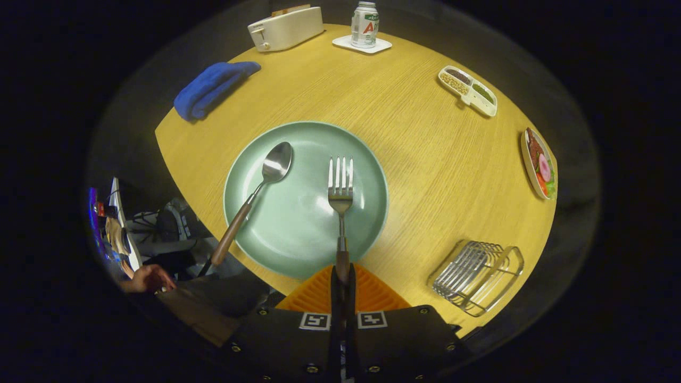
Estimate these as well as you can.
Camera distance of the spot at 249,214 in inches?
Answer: 7.5
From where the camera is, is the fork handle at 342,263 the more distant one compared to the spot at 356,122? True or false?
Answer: false
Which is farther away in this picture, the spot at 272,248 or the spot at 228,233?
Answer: spot at 272,248
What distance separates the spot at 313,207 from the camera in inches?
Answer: 7.6
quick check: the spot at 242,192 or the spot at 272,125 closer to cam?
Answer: spot at 242,192
